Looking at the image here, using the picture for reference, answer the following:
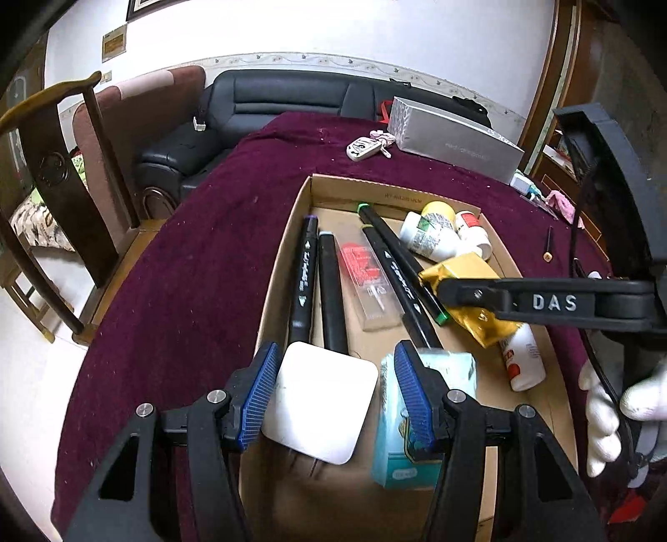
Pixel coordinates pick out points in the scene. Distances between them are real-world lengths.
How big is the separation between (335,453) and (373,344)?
0.08m

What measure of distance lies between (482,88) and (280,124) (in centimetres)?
167.8

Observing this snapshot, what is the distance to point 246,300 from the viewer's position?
0.555 ft

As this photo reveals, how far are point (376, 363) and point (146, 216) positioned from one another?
136.2cm

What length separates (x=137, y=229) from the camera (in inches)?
22.24

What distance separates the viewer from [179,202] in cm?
96.4

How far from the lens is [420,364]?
9.5 centimetres

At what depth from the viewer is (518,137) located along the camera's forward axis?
1.33 meters

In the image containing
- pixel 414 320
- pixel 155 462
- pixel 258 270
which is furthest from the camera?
pixel 258 270

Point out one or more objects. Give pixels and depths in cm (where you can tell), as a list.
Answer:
- cardboard box [334, 190]: 24.6 cm
- dark sofa [284, 100]: 112.7 cm
- white charger [321, 400]: 10.3 cm
- teal pack [394, 445]: 10.0 cm
- wooden chair [58, 179]
- grey carton [455, 142]: 41.4 cm

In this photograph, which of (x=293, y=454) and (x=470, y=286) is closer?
(x=293, y=454)

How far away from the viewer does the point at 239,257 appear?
0.640 feet

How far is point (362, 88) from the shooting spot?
1.12 metres

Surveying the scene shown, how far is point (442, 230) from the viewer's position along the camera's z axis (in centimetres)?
20.9

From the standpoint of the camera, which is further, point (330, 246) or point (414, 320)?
point (330, 246)

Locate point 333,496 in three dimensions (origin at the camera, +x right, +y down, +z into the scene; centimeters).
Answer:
(-0.1, 11.0, 9.8)

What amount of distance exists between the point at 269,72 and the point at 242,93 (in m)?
0.21

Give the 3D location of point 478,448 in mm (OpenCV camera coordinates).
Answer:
(39, 45, 50)
